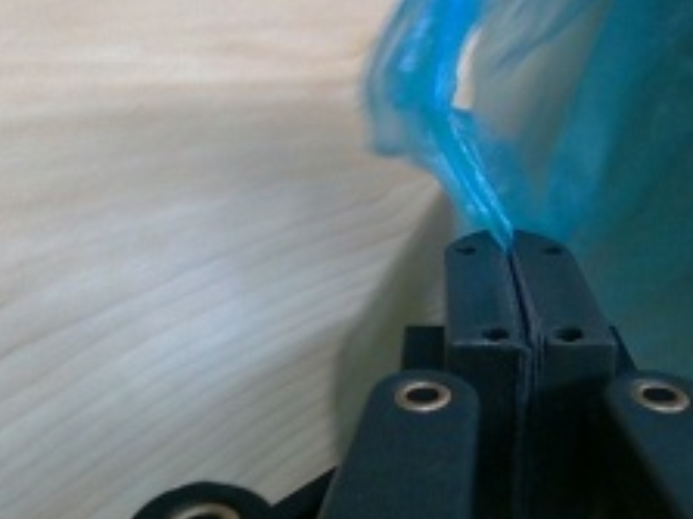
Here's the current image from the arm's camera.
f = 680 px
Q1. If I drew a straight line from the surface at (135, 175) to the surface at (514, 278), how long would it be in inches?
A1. Straight line: 7.3 inches.

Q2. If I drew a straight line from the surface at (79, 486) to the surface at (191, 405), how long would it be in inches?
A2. Straight line: 1.5 inches.

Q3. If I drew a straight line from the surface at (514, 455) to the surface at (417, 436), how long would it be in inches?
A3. Straight line: 0.9 inches.

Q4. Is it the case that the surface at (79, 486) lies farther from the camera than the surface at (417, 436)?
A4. Yes.

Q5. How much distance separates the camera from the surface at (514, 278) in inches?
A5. That's 4.0 inches.

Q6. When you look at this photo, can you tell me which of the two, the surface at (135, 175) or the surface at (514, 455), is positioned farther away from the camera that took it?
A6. The surface at (135, 175) is deeper.

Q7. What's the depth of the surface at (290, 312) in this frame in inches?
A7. It's about 9.8 inches away.

